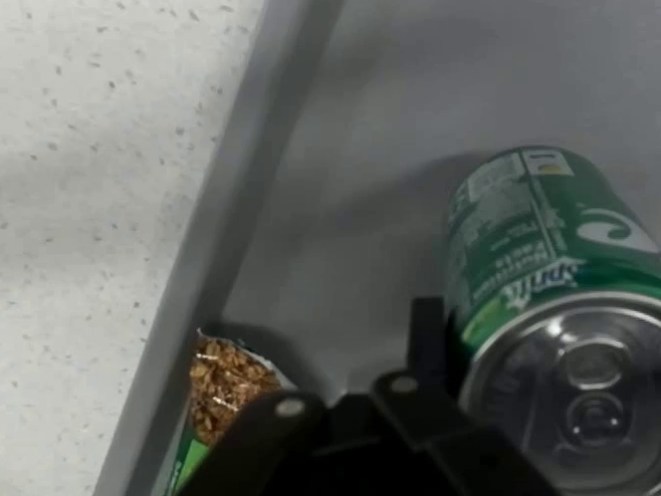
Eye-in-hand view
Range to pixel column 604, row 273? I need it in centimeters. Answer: 13.2 centimeters.
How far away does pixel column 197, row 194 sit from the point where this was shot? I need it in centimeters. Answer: 26.7 centimeters.
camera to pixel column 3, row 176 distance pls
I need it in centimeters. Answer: 27.3 centimeters.
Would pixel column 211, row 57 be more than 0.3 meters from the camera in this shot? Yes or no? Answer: No.
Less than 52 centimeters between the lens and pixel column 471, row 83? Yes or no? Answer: Yes.
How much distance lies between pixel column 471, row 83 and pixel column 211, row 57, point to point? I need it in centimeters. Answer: 8.5 centimeters.
